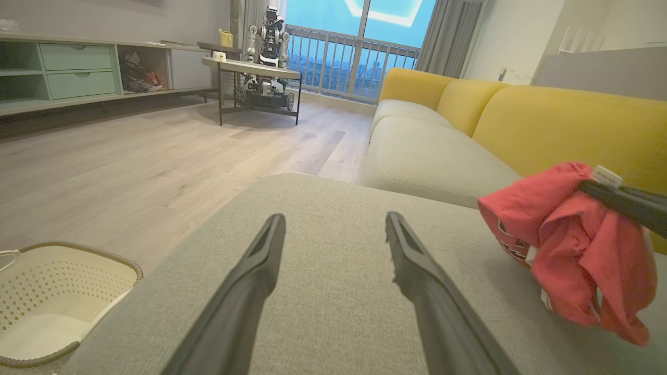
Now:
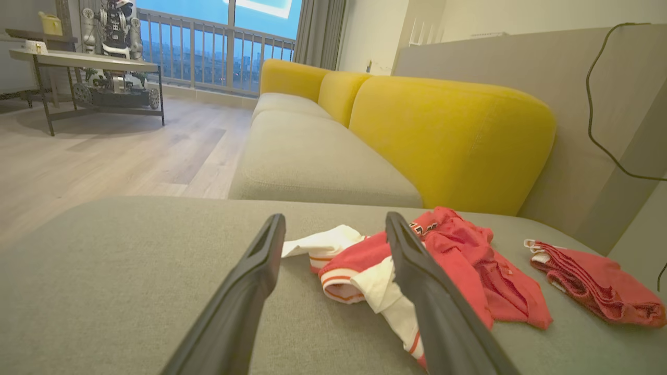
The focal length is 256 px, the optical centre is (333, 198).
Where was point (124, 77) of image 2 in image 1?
[270, 82]
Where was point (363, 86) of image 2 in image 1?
[497, 96]
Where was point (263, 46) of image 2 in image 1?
[388, 55]
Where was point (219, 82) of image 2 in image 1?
[342, 88]
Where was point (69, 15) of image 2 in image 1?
[238, 31]
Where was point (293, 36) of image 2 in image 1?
[418, 45]
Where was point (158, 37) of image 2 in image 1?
[298, 49]
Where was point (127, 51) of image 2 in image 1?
[276, 61]
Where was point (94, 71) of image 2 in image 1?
[251, 76]
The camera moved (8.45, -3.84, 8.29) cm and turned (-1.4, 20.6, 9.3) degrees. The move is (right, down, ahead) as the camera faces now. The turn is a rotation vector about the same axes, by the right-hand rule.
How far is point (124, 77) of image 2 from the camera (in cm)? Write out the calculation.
Match in image 1: (270, 82)
Lens distortion: too large to triangulate
Depth by eye ≈ 230.0 cm
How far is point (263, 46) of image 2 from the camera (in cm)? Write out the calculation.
Match in image 1: (388, 55)
Lens distortion: small
Without the rotation = (388, 55) rotated by (1.4, -20.6, -9.3) degrees = (270, 46)
Shift in x = 270 - 263 = 7 px, too small to triangulate
Depth by eye ≈ 343.8 cm
